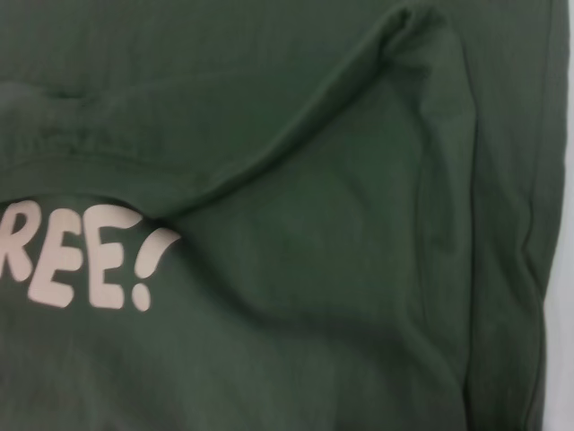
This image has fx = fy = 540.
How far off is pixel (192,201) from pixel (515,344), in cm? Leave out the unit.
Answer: 17.1
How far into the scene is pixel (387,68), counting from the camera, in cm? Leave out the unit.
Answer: 27.7
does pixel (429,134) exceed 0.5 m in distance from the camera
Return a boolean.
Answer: false
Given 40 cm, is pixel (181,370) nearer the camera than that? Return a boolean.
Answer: true
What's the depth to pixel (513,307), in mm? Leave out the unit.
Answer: 226
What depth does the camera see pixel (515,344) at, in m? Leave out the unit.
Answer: 0.221
